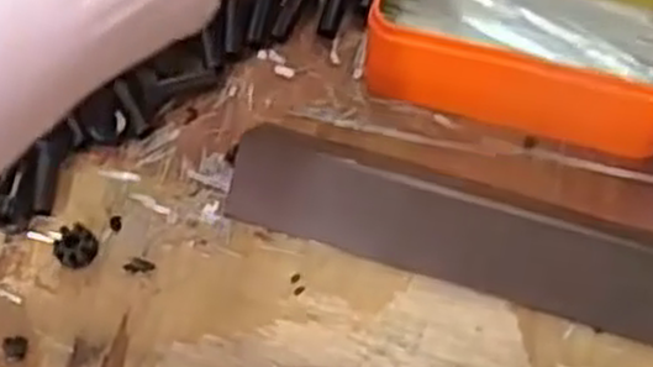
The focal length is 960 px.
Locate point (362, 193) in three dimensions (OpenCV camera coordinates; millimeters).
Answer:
(15, 4, 422)

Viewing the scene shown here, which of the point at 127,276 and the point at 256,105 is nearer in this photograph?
the point at 127,276

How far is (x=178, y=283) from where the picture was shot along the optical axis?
0.415 m

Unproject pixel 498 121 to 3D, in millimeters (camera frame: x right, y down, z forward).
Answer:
(80, -29, 461)

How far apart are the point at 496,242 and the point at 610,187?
0.065m

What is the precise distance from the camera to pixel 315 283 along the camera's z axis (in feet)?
1.367

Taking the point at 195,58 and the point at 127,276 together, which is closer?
the point at 127,276

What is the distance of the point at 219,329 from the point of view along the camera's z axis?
1.330ft

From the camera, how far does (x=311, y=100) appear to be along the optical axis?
464 millimetres

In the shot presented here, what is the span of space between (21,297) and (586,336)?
0.242 meters

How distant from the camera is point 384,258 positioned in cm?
42.3

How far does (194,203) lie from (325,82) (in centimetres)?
9.0

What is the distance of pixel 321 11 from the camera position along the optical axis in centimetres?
48.6

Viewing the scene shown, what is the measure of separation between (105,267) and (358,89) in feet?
0.490

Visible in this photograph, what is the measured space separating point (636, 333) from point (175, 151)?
218 millimetres

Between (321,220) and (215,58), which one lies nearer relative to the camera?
(321,220)

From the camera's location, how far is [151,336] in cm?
40.2

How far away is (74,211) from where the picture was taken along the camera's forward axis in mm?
430

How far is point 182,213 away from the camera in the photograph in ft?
1.419

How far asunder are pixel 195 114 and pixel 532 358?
192 millimetres

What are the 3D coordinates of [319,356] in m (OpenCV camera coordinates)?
(-0.003, 0.073, 0.401)
